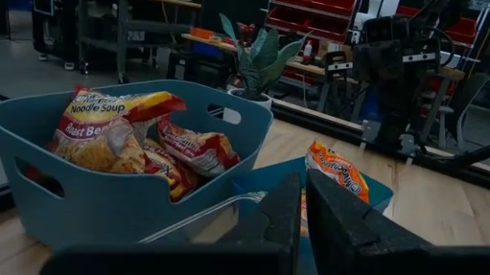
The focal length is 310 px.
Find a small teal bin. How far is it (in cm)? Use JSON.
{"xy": [114, 207], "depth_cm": 23.6}
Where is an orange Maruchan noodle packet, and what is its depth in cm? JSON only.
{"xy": [322, 159], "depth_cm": 40.1}
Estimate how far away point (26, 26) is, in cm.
377.4
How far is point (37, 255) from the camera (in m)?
0.278
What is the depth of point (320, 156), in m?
0.405
